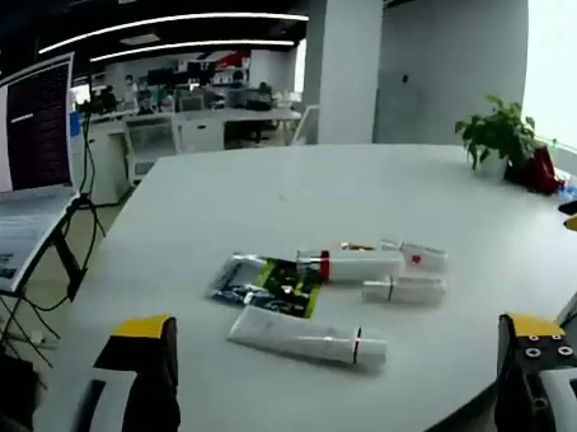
How far is the point at 439,394 from me, looking through this camera, in cm?
21.0 cm
How far would I have to move to get from the point at 211,193 to the point at 252,338 in a straight line, in cm?
49.6 cm
Along the viewing direction, how far away is the point at 252,338, in cm?
30.7 cm
Depth to the point at 158,40, please. (in cm)
464.8 cm
Please tell me whether the point at 211,193 or the point at 428,258 is farther from the camera.
The point at 211,193
Nearer to camera: the point at 212,158, or the point at 376,356?
The point at 376,356
